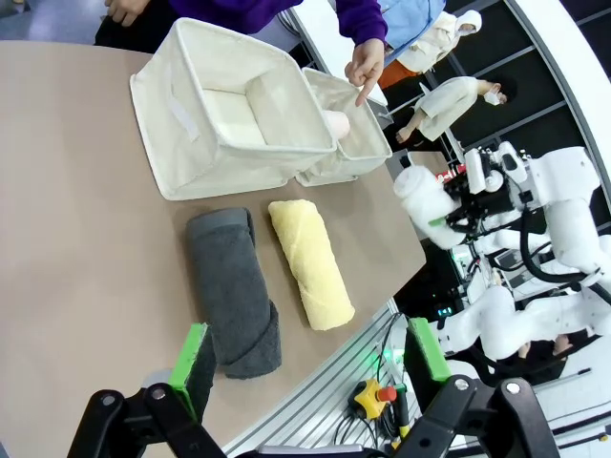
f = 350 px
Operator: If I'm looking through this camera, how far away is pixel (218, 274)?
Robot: Somewhere near 39.0 cm.
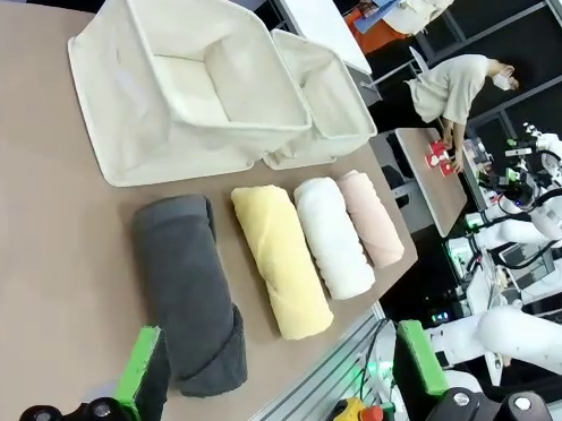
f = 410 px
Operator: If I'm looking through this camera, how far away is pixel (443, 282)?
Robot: Somewhere near 204.3 cm.
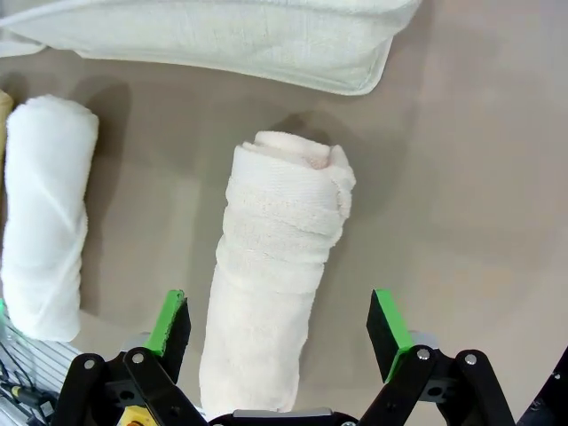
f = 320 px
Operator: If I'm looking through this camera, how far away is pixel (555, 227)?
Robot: Somewhere near 21.3 cm.
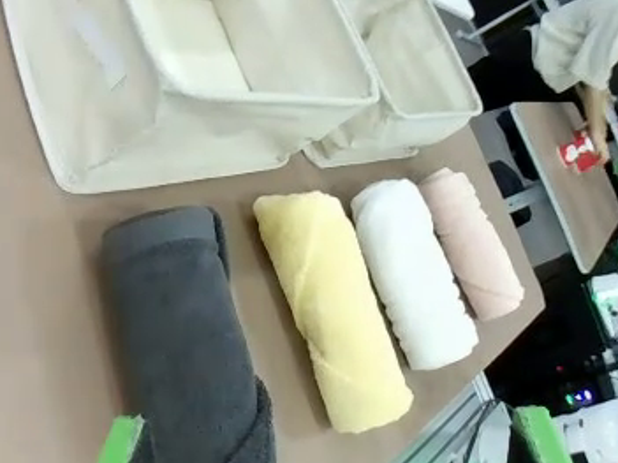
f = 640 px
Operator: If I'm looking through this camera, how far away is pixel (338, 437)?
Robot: Somewhere near 56.1 cm.
